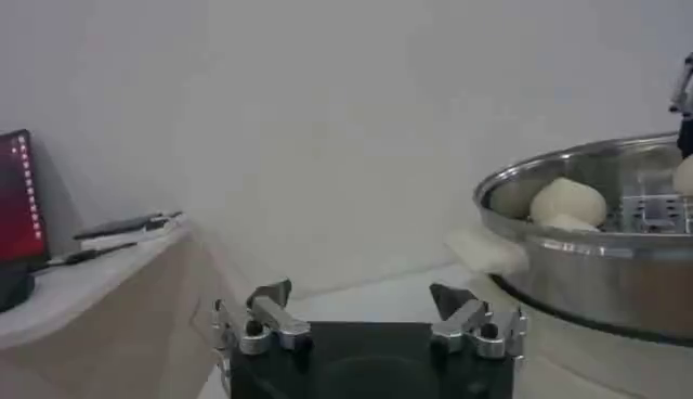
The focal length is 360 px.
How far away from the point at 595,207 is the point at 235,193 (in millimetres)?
578

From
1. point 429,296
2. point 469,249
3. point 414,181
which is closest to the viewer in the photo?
point 469,249

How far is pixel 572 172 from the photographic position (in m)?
0.439

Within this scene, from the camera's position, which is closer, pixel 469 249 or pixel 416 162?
pixel 469 249

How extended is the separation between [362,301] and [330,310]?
6.0 centimetres

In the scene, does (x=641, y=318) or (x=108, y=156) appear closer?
(x=641, y=318)

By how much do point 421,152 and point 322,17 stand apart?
0.289 metres

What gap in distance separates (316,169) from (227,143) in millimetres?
175

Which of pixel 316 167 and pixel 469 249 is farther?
pixel 316 167

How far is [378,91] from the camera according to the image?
62.9 cm

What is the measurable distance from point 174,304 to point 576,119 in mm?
867

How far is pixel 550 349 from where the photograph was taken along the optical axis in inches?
11.67

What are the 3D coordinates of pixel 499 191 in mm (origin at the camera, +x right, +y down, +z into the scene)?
(181, -10, 415)

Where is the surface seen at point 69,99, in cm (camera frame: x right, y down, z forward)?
(-51.9, -19.0, 67.0)

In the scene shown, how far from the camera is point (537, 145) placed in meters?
0.632

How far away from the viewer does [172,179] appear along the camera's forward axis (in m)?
0.700

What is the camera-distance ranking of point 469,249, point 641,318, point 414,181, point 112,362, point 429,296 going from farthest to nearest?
1. point 112,362
2. point 414,181
3. point 429,296
4. point 469,249
5. point 641,318

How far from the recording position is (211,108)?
25.94 inches

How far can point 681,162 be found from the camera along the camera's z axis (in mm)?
393

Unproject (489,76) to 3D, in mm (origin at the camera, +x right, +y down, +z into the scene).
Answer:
(249, -210, 607)

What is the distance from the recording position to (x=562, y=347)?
0.282 meters

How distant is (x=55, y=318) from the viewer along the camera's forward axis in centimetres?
39.4

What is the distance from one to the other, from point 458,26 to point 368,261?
453 mm
